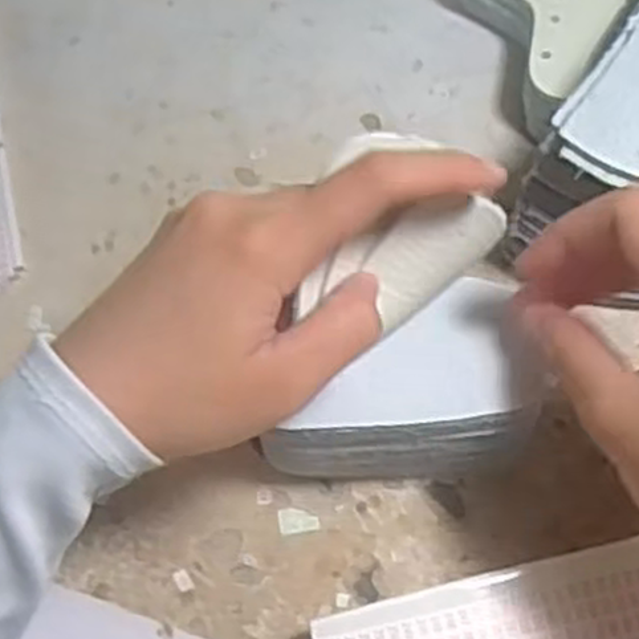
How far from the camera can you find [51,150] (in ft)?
1.469

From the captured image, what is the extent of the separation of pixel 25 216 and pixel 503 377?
0.220 m

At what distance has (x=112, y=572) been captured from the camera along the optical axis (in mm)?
357

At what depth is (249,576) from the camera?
1.172 ft

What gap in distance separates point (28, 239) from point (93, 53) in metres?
0.111

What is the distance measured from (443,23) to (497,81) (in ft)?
0.146

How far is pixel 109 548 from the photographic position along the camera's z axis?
14.26 inches

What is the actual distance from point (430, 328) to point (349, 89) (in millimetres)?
169

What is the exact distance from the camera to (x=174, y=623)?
34.8 centimetres

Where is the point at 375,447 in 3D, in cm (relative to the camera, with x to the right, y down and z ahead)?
(1.9, 4.4, 34.5)

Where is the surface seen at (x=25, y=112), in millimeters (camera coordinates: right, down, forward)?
(-135, -95, 458)

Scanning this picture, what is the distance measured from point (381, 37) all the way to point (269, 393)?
0.259 metres

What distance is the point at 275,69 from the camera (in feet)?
1.564

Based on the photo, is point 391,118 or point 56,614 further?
point 391,118

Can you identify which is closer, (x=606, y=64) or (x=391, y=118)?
(x=606, y=64)

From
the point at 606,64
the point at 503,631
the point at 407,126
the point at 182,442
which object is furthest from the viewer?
the point at 407,126

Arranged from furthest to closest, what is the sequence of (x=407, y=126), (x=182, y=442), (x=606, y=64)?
(x=407, y=126) > (x=606, y=64) > (x=182, y=442)

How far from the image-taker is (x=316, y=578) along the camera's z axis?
357 millimetres

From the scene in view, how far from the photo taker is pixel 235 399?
28.6 cm

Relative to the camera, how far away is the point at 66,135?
0.453 metres

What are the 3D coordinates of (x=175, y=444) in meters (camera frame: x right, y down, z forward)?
(-0.041, 0.036, 0.287)

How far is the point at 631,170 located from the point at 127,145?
0.733 feet

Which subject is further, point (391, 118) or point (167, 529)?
point (391, 118)
